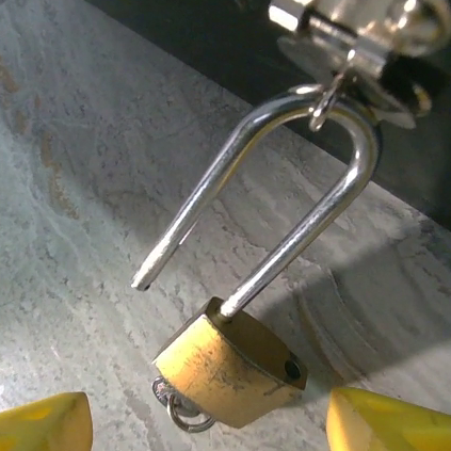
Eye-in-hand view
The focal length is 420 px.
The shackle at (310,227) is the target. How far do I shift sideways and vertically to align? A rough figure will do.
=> right 0.02 m / up 0.04 m
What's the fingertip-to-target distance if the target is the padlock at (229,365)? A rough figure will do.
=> ~0.01 m
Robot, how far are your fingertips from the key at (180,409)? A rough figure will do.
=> ~0.03 m
